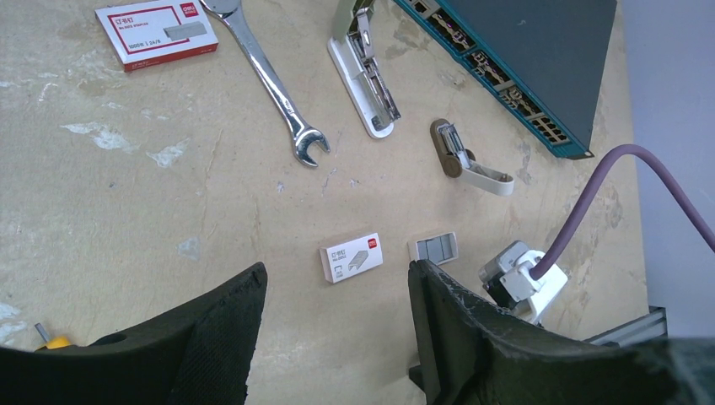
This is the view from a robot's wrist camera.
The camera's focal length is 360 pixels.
Input: can u tell if the small white staple box near column 159, row 31 is left or right of gripper
Output: The answer is left.
Input: Left or right: which way must the jaws travel to line up with the dark teal network switch near column 527, row 44?
Output: Hmm, right.
Input: From the fingertips, how far forward (along the gripper axis) is the dark teal network switch near column 527, row 44? Round it.
Output: 36 cm forward.
Input: Left of the end effector or right of it, where's the silver wrench near column 306, row 137?
Output: Confirmed: left.
Input: How far away along the pointing direction is the small white staple box near column 159, row 31 from the gripper fingertips? Round it.
Output: About 18 cm.
